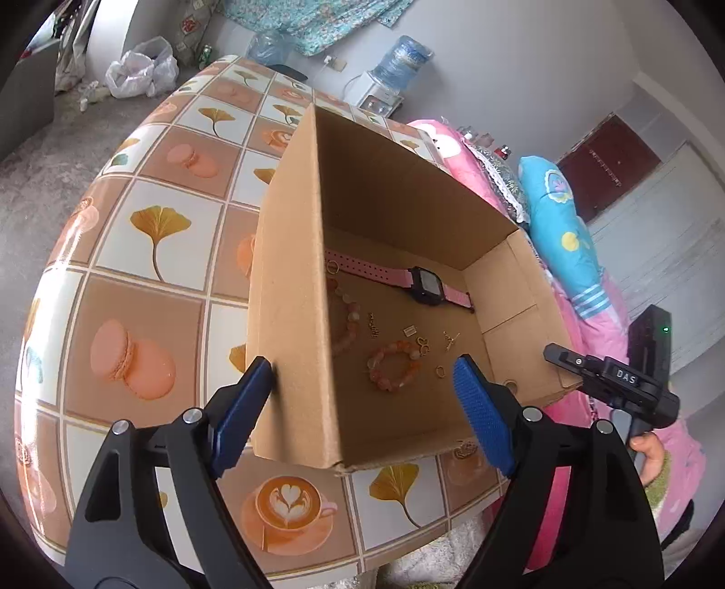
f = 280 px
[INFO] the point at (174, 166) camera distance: 199 millimetres
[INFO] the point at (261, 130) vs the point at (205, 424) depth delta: 240 millimetres
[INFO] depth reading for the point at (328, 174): 227 millimetres
